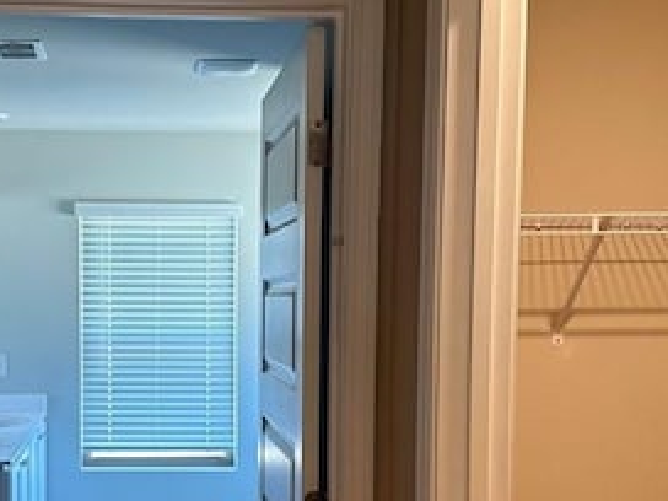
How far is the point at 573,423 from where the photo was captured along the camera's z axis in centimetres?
277

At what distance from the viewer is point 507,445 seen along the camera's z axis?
1694 millimetres

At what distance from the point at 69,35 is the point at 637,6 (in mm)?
1712

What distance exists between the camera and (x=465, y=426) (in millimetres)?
1667

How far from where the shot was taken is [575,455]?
277 cm

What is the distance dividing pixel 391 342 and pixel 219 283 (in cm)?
399

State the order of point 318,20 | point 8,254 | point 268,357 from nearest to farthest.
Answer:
point 318,20
point 268,357
point 8,254

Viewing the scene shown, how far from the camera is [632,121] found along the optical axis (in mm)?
2838

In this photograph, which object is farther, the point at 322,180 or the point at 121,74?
the point at 121,74

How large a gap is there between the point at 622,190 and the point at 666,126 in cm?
19

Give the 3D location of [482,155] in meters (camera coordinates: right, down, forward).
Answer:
(0.23, -0.14, 1.68)

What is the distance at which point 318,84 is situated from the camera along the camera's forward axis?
202 cm

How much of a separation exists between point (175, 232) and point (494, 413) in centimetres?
424

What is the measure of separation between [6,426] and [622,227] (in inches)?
126

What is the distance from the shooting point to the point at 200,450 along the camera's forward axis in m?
5.76

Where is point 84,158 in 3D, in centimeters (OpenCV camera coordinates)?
(-141, -52, 562)

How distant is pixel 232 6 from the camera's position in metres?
1.90

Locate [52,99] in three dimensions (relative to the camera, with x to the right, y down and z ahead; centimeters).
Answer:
(-130, -70, 461)

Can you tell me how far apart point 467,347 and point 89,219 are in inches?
168

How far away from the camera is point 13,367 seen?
18.0 ft

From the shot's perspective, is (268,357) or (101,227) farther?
(101,227)

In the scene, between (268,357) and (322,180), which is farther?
(268,357)

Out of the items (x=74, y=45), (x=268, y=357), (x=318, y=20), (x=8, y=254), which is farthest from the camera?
(x=8, y=254)
